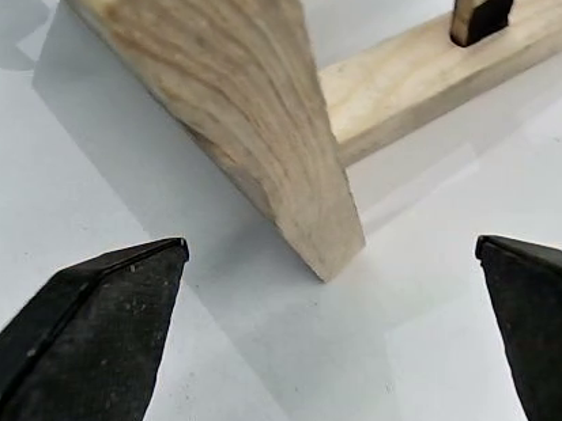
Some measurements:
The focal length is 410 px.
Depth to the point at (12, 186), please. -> The depth is 22.1 cm.
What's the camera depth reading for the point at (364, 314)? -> Its depth is about 16.2 cm.
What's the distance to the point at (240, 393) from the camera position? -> Looks like 15.9 cm.
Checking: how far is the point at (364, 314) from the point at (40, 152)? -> ~18.1 cm
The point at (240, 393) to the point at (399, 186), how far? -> It's about 10.9 cm.
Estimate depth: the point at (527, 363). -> Close to 7.3 cm.
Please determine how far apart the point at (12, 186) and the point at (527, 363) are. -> About 23.4 cm.
